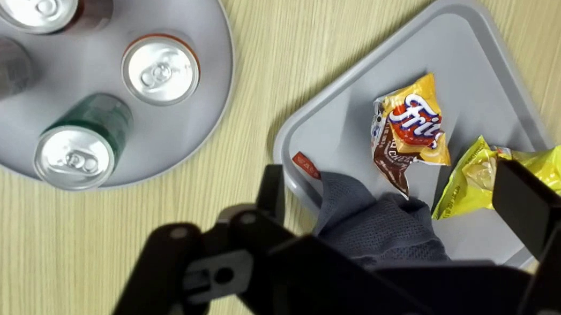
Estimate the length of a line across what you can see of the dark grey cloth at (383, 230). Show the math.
True size ≈ 16.4 cm
Edges: (320, 209), (444, 251)
Apparent size = √((444 - 320)² + (251 - 209)²) = 131 px
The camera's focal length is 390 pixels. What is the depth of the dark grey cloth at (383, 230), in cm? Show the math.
Depth = focal length × true size / apparent size = 390 × 16.4 / 131 = 48.8 cm
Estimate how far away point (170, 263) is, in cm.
9.7
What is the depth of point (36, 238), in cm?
41.1
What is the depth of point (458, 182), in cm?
49.2
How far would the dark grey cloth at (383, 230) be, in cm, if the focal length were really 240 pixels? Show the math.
Depth = focal length × true size / apparent size = 240 × 16.4 / 131 = 30.0 cm
